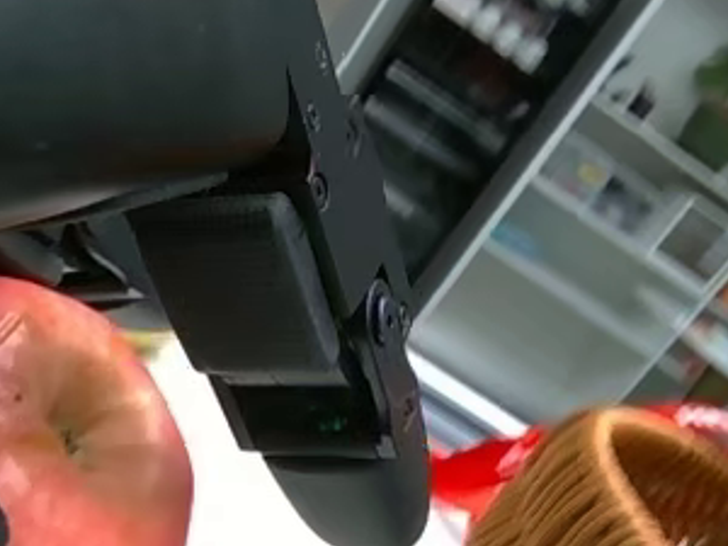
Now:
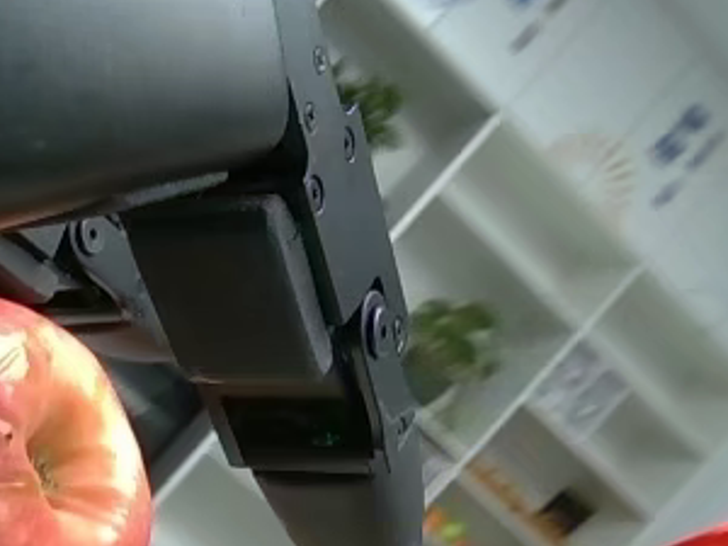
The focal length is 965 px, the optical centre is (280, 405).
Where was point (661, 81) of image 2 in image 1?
out of view
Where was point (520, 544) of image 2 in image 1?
out of view
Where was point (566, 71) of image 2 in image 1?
out of view
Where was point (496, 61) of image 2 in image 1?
out of view
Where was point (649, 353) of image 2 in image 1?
out of view
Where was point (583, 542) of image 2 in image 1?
out of view
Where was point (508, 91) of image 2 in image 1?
out of view
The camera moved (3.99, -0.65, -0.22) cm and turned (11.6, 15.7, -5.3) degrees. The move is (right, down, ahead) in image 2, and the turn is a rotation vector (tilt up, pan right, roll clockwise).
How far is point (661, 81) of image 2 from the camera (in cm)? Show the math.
Match in image 1: out of view, so can't triangulate
Estimated depth ≈ 345.9 cm
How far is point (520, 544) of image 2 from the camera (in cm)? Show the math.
Match in image 1: out of view, so can't triangulate
Estimated depth ≈ 385.6 cm
